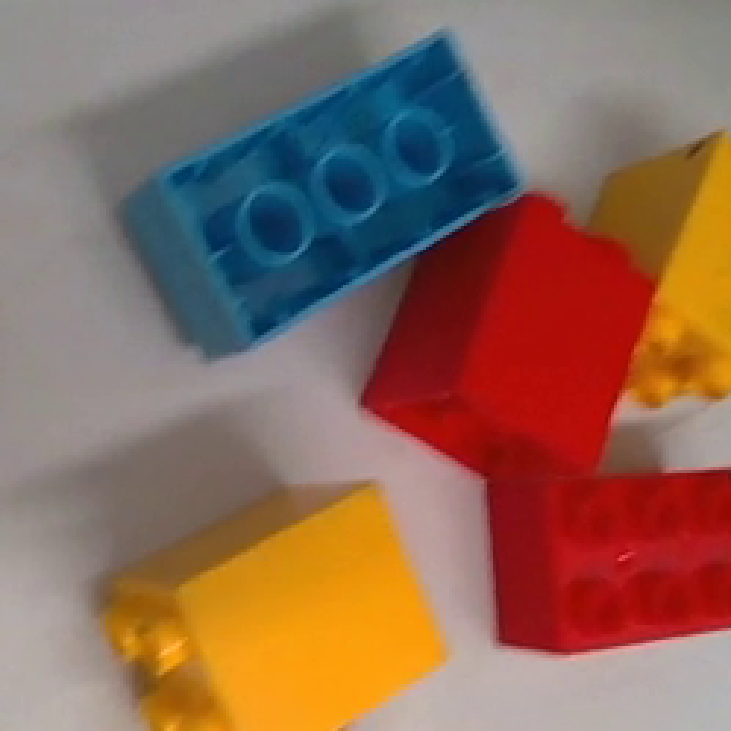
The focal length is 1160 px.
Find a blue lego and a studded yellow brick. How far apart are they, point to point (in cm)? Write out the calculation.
Blue lego: at (265, 224), depth ≈ 19.3 cm
Studded yellow brick: at (265, 629), depth ≈ 17.1 cm
Offset in the image plane ≈ 6.4 cm
Depth offset = 19.3 − 17.1 = 2.2 cm
Distance = √(offset in the image plane² + depth offset²) = √(6.4² + 2.2²) = 6.8 cm
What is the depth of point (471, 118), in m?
0.20
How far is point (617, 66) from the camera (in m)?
0.25
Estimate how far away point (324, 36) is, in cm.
22.0
